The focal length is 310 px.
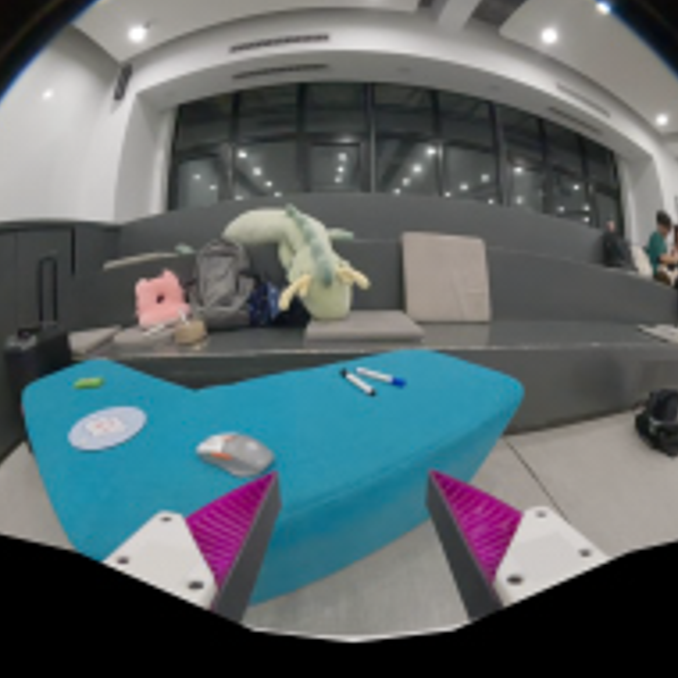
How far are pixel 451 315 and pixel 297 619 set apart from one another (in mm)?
1457

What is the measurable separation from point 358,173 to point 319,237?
6.401 ft

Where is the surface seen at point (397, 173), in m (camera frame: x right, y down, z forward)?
(0.585, -1.728, 2.869)

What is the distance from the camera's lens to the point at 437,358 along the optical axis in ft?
3.043

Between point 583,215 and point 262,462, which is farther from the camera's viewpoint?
point 583,215

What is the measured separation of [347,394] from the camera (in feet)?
2.238

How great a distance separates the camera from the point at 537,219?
2075 millimetres

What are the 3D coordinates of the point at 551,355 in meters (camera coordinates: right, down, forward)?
(0.873, 0.052, 1.073)

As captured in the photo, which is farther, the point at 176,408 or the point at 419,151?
the point at 419,151

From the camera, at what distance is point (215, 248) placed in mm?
1430

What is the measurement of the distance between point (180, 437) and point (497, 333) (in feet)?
4.206

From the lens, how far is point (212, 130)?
2632 millimetres

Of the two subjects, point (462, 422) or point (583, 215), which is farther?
point (583, 215)

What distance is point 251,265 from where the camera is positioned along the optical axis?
1.563 meters

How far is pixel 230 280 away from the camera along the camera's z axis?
1.425m

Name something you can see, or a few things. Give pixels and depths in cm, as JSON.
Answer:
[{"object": "grey mouse", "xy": [230, 451], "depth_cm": 41.1}, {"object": "dark table", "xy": [597, 383], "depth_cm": 111.9}, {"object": "pink box", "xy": [162, 301], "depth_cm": 150.5}, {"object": "beige cardboard panel", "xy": [444, 276], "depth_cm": 152.3}, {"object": "pale yellow plush toy", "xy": [283, 248], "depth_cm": 150.8}, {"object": "turquoise mat", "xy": [312, 462], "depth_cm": 44.4}]

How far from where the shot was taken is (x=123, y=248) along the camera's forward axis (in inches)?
80.02

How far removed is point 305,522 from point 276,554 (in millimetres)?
81
